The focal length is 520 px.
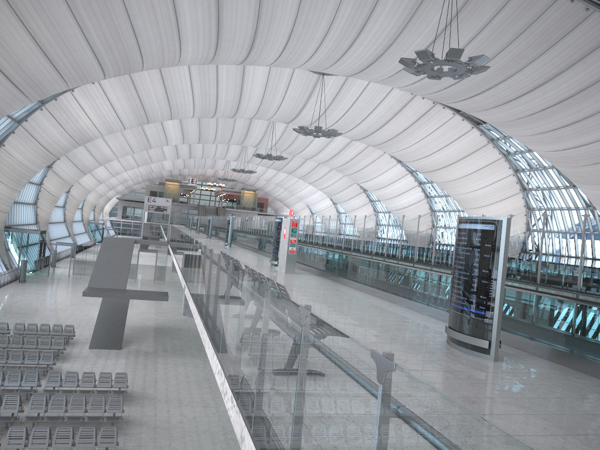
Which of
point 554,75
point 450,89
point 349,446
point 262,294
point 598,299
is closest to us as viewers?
point 349,446

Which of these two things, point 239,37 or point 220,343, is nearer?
point 220,343

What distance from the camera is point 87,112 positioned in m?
41.0

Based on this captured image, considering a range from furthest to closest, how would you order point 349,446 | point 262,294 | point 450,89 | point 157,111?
point 157,111, point 450,89, point 262,294, point 349,446

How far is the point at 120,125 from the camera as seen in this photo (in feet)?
147

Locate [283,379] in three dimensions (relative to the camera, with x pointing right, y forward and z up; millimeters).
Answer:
(-94, 2936, -872)

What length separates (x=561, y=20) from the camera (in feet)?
88.2

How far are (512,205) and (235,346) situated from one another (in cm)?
5235

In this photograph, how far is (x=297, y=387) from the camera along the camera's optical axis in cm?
266

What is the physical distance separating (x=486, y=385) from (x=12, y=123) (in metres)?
40.8

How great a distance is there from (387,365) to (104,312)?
28.0 metres

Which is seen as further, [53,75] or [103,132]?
[103,132]

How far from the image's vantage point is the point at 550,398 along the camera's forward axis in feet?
17.3

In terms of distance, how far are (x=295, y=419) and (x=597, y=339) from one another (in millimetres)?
5468

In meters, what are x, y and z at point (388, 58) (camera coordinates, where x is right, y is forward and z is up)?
(5.24, 30.70, 9.81)

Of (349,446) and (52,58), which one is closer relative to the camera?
(349,446)

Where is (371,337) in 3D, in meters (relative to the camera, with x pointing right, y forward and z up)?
(1.05, 7.60, -1.64)

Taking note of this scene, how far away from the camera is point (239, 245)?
3406cm

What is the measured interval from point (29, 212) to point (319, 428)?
61393 millimetres

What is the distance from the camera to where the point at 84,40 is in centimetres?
2470

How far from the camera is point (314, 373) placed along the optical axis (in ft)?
7.94

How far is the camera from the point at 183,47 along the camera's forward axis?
27921 mm

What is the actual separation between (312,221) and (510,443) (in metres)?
23.2
